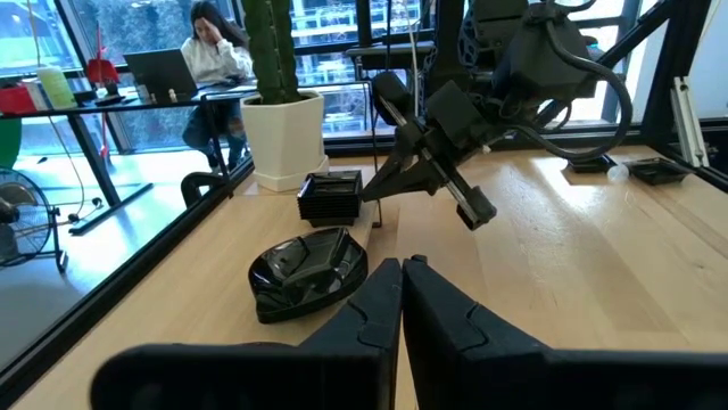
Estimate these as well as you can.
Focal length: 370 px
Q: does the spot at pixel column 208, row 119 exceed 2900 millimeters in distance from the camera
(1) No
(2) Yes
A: 1
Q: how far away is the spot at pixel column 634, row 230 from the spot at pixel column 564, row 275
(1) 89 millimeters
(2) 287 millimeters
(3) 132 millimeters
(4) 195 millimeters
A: 3
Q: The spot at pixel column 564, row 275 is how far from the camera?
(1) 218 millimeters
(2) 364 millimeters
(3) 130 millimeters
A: 2
